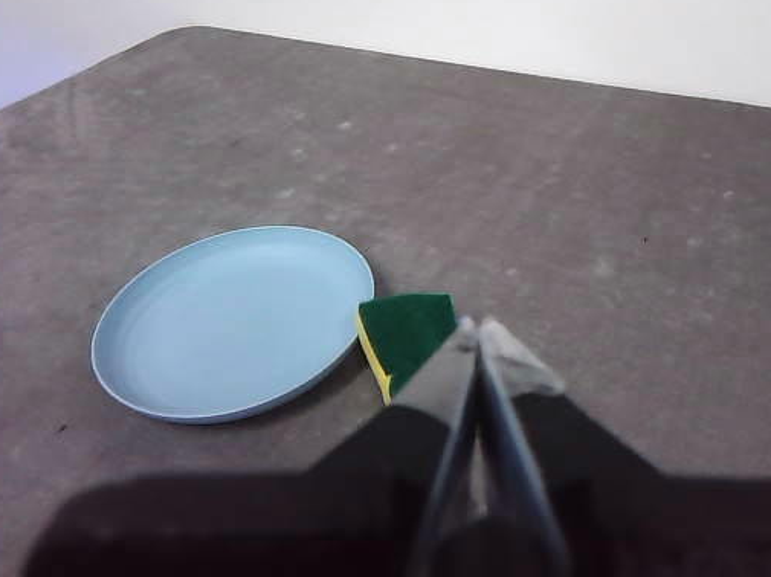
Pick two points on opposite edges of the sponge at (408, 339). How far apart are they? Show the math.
True size ≈ 6.4 cm
Edges: (367, 356), (455, 321)
Size in pixels = √((455 - 367)² + (356 - 321)²) = 95 px
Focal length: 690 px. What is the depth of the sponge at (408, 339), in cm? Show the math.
Distance = focal length × true size / size in pixels = 690 × 6.4 / 95 = 46.5 cm
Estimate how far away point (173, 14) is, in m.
1.03
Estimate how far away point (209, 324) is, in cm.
51.8
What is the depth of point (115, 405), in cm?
46.8
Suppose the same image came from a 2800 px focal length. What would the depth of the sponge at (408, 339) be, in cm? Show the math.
Distance = focal length × true size / size in pixels = 2800 × 6.4 / 95 = 188.6 cm
